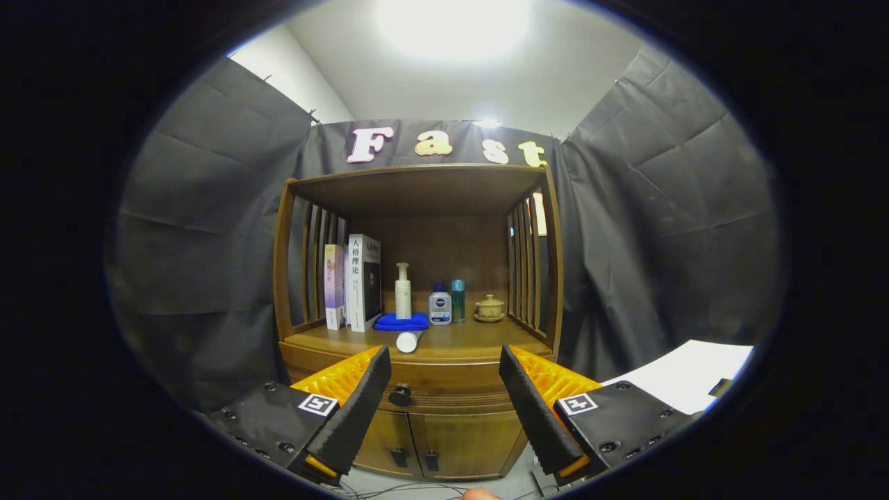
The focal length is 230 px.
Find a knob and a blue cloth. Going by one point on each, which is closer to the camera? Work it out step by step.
Knob: at (399, 396), depth ≈ 31.3 cm
Blue cloth: at (387, 323), depth ≈ 54.3 cm
Comparison: 31.3 < 54.3
Closer: knob
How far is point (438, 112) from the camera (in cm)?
225.9
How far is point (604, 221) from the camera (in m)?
1.015
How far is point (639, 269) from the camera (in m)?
0.758
